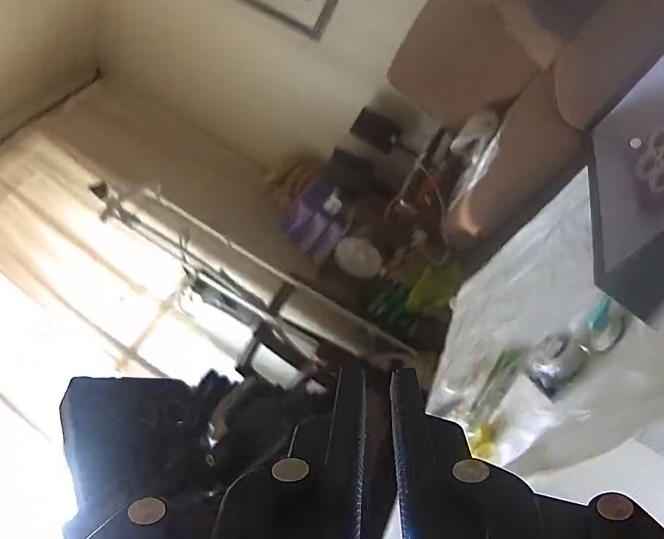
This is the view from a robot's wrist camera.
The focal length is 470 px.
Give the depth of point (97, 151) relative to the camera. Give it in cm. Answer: 238
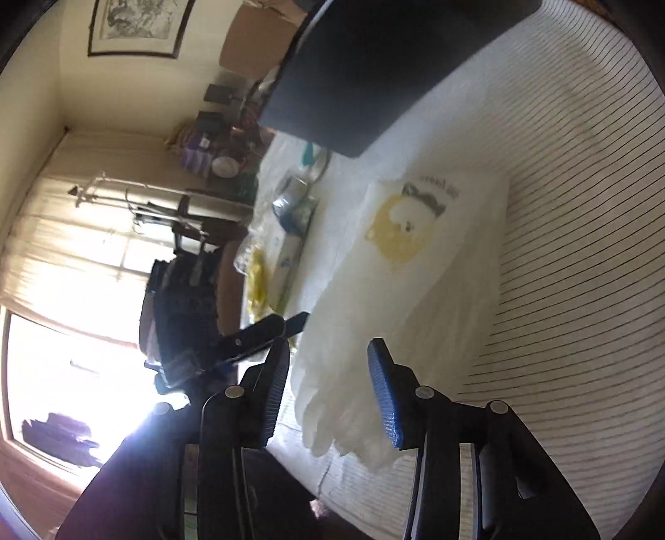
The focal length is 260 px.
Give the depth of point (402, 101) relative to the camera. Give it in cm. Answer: 19
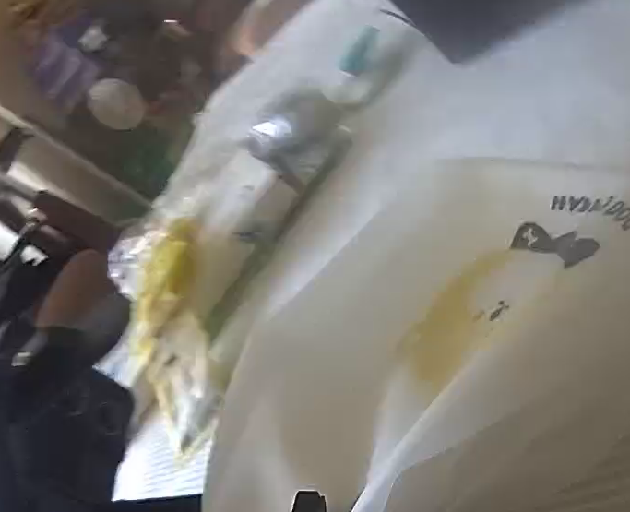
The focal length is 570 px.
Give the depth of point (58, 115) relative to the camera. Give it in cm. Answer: 210
